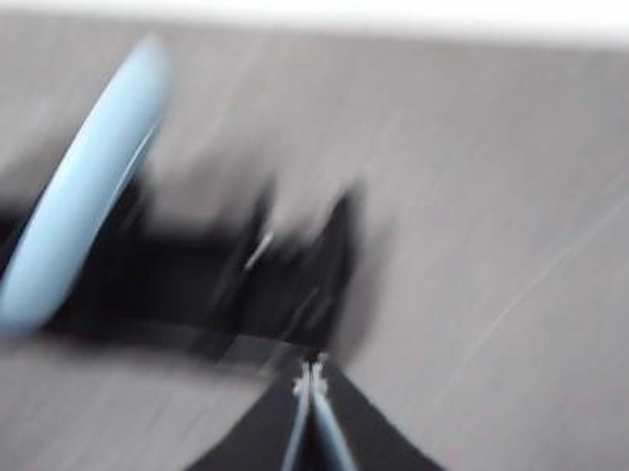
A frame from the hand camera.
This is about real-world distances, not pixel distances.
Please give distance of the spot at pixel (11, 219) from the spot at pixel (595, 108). 53.2 cm.
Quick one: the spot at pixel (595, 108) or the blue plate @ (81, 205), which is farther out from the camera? The spot at pixel (595, 108).
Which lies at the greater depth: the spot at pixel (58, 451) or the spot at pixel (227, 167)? The spot at pixel (227, 167).
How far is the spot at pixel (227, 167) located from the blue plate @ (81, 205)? 26.4 cm.
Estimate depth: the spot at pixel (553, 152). 62.9 cm.
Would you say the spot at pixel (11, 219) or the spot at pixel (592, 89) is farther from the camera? The spot at pixel (592, 89).
